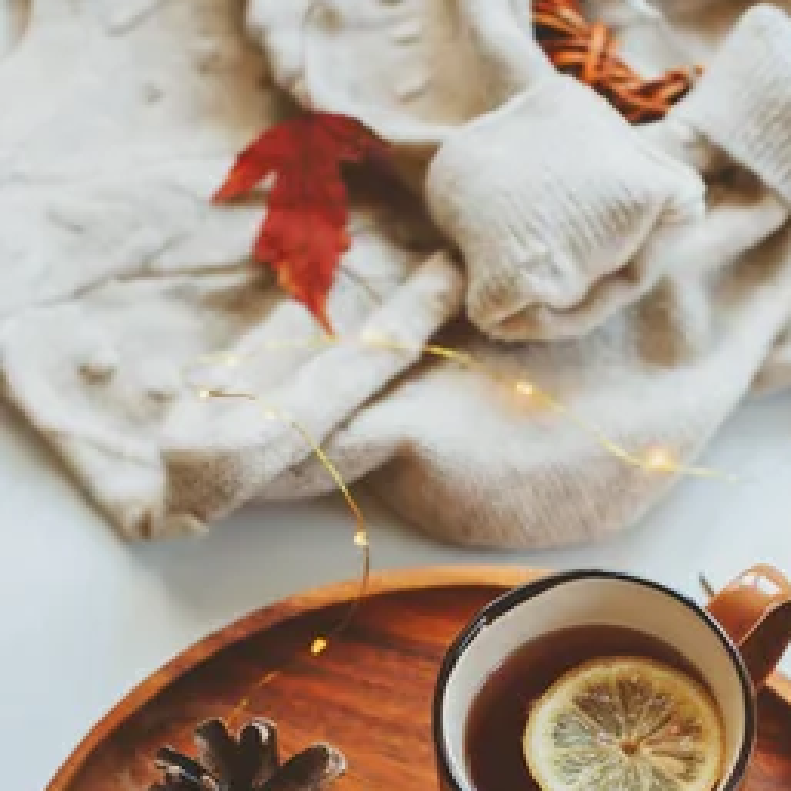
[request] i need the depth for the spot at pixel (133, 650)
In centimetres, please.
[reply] 91.9 cm
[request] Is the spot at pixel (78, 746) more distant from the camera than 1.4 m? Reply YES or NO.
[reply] NO
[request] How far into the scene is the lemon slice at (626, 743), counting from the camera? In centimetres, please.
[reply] 82.7 cm
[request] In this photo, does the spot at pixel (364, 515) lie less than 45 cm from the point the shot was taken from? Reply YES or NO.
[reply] NO
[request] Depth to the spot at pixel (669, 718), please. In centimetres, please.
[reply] 82.9 cm
